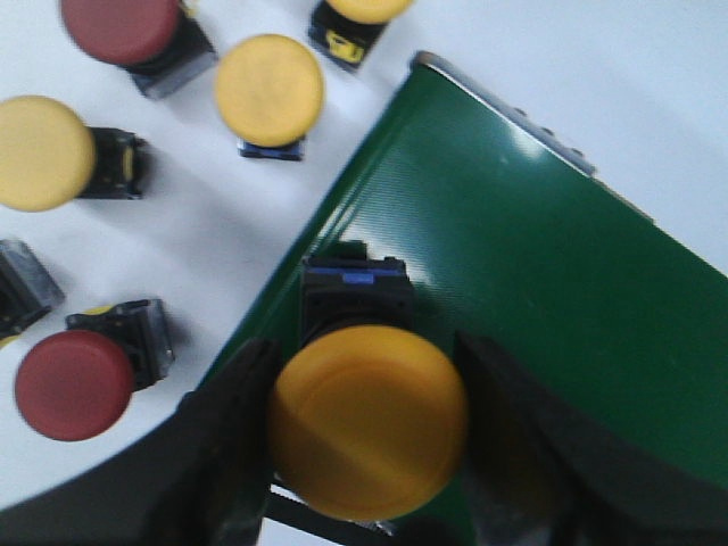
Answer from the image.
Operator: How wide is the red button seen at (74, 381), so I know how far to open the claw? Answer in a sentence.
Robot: The width across the red button seen at (74, 381) works out to 3.6 cm.
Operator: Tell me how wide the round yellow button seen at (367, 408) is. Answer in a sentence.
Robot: The width of the round yellow button seen at (367, 408) is 3.7 cm.
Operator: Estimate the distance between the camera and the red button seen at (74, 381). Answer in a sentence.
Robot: From the lens, the red button seen at (74, 381) is about 19.0 cm away.
